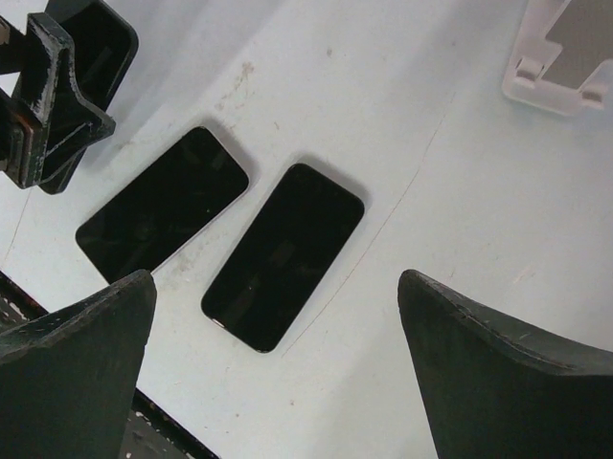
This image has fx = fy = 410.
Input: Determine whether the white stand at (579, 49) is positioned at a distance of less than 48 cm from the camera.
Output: yes
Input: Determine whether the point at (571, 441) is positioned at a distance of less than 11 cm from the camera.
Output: yes
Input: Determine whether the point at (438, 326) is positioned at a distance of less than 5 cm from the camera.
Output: no
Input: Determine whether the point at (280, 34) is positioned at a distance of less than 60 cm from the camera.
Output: yes
